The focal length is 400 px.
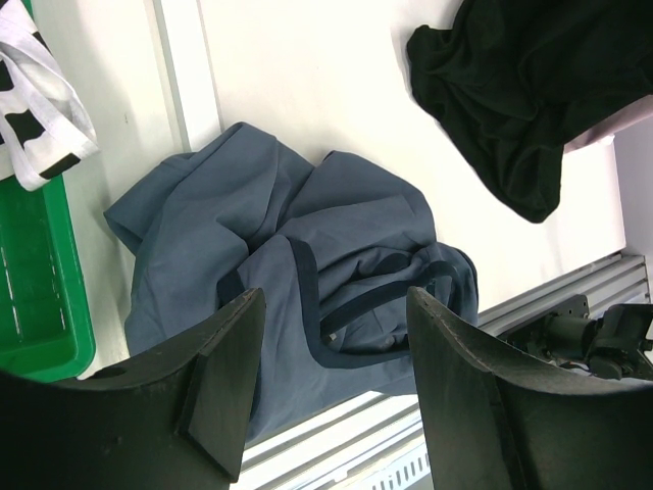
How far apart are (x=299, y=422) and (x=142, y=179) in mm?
266

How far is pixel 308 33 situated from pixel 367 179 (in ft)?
0.519

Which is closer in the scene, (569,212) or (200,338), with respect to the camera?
(200,338)

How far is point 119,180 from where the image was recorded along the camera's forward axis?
0.315m

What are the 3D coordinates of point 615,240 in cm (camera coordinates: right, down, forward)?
(49.4, -0.9, 68.5)

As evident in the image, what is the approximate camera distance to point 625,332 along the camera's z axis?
458mm

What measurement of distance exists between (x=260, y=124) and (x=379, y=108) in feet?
0.463

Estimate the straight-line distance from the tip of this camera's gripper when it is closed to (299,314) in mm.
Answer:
150

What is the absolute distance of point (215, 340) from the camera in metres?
0.093

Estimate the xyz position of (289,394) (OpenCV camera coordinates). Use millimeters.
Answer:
(-32, 113, 303)

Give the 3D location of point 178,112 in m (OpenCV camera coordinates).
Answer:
(-0.128, -0.111, 0.330)

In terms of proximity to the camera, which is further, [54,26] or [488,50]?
[488,50]

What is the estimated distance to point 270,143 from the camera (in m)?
0.336

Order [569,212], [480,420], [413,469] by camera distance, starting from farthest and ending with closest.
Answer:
[569,212], [413,469], [480,420]

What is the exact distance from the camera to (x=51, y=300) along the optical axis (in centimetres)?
29.2

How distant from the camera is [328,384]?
0.360m

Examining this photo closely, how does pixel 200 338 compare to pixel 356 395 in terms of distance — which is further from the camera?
pixel 356 395

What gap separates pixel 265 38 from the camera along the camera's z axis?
37.4cm

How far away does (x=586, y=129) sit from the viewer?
20.28 inches

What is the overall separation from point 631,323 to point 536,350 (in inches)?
4.74

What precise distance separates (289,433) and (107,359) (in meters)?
0.180

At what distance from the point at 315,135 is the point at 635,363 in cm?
43.4

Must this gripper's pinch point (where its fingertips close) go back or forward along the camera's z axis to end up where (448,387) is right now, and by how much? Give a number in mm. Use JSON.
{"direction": "back", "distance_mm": 56}

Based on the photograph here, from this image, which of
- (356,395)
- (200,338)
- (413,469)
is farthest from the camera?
(413,469)

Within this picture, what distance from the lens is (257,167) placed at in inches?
12.68

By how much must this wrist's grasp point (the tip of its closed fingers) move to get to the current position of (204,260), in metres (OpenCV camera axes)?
(-0.089, -0.009, 0.128)

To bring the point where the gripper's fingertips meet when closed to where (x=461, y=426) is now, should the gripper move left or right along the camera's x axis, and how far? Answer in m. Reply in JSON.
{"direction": "right", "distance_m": 0.026}
